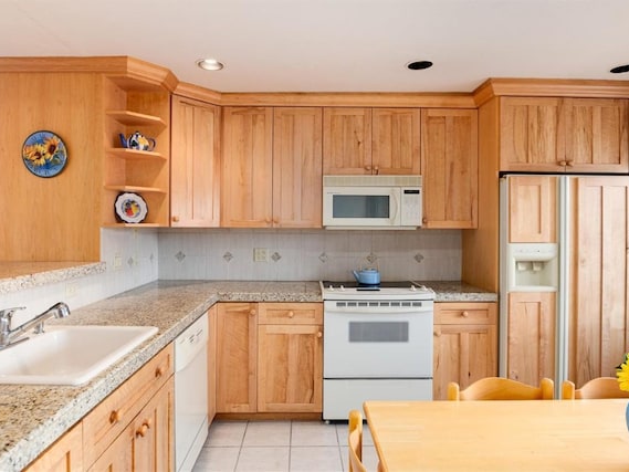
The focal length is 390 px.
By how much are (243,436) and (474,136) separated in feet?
8.72

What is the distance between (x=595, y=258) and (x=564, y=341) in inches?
22.2

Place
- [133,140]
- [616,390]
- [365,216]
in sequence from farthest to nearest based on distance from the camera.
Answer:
[365,216] → [133,140] → [616,390]

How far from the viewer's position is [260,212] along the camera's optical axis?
9.49 feet

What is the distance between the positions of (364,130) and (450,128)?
646 millimetres

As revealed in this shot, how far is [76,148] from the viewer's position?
2.22 metres

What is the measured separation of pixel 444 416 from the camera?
1257mm

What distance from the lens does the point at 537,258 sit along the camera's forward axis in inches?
100

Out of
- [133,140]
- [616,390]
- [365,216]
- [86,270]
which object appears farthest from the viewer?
[365,216]

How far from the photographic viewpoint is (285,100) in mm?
2836

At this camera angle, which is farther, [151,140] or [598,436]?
[151,140]

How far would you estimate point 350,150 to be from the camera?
2.90m

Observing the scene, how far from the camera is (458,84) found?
2.69 metres

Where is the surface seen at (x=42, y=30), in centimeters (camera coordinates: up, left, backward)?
(102, 135, -188)

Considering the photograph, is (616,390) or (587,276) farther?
(587,276)

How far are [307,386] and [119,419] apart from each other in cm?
158

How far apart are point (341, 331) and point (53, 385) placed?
1.79m

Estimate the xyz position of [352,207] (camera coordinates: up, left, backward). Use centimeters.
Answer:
(21, -27, -284)

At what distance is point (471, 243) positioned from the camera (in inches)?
121

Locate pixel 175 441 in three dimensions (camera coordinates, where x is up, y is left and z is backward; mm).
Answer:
(-955, 648, -1773)

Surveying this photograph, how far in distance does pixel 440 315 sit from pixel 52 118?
2.73 metres

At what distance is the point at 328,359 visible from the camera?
2.60m

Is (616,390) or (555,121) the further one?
(555,121)
